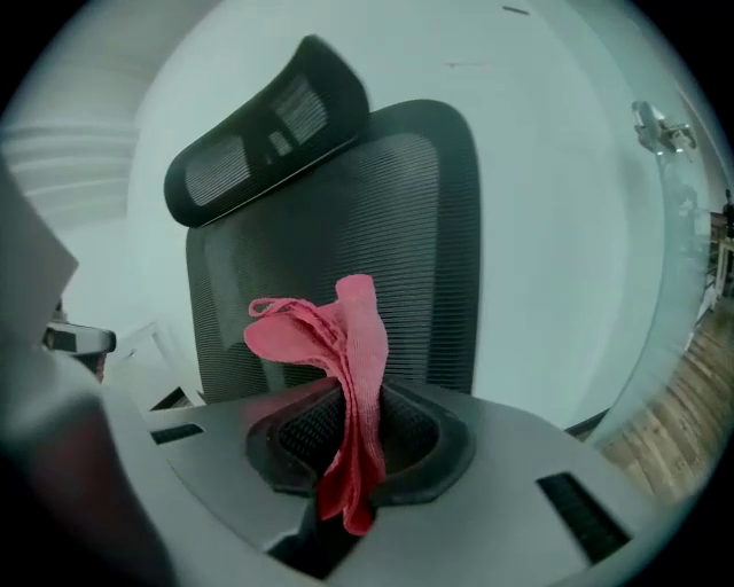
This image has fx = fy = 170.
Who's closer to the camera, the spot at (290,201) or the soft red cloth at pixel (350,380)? The soft red cloth at pixel (350,380).
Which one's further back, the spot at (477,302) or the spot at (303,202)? The spot at (303,202).
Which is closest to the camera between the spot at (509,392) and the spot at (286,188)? The spot at (509,392).
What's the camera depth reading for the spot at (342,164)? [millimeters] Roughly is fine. 173 mm.
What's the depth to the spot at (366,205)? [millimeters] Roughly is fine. 178 mm.
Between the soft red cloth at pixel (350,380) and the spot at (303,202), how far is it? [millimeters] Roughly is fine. 202 mm.
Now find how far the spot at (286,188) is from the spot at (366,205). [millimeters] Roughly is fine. 115 mm.
